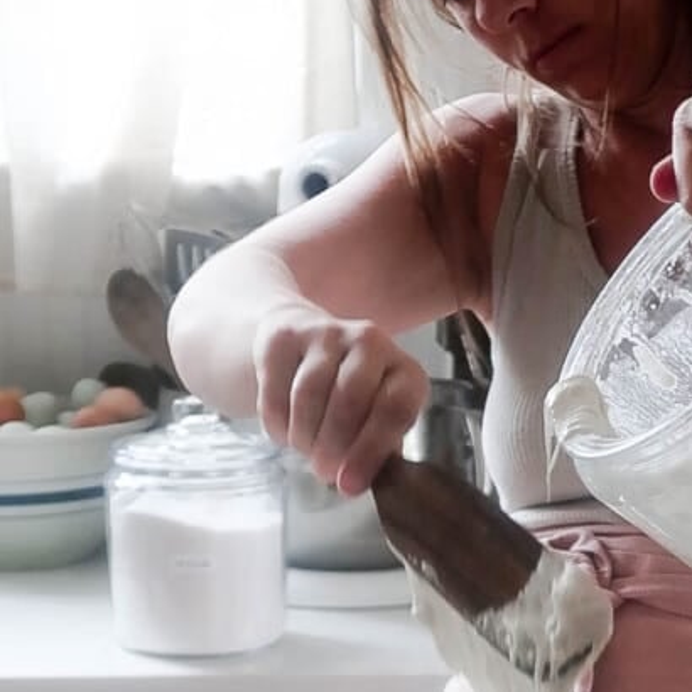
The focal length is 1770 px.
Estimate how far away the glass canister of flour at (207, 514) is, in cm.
153.1
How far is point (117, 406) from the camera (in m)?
1.820
